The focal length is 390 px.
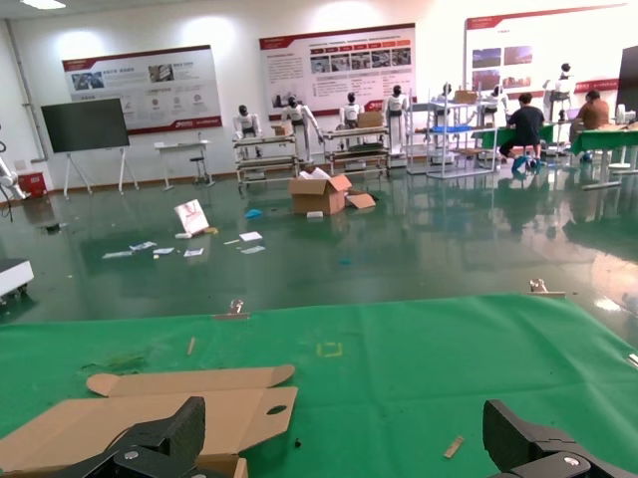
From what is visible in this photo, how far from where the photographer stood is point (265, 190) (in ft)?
20.701

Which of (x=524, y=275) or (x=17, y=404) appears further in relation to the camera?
(x=524, y=275)

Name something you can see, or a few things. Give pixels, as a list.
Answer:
- holed lid [151, 417]

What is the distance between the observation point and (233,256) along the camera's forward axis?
3.673 m

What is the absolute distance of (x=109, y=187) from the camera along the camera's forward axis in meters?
7.325

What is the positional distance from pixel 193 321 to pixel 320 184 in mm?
3641

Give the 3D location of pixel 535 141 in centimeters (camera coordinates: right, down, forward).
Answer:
(322.7, -150.1, 582.6)

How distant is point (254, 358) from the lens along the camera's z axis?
2.038ft

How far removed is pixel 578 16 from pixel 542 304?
7.488 m

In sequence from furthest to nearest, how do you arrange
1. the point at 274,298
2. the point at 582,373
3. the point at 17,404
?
1. the point at 274,298
2. the point at 17,404
3. the point at 582,373

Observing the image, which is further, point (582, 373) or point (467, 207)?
point (467, 207)

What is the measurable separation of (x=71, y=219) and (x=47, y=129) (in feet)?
7.971

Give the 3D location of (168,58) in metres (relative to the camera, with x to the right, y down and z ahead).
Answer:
(-2.615, -3.155, 6.658)

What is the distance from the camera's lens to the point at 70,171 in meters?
7.052

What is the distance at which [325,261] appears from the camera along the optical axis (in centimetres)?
338.6

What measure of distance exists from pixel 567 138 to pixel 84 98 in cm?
817.1

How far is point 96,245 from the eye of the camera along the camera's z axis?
13.969 feet

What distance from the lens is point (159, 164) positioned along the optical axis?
724.6 centimetres
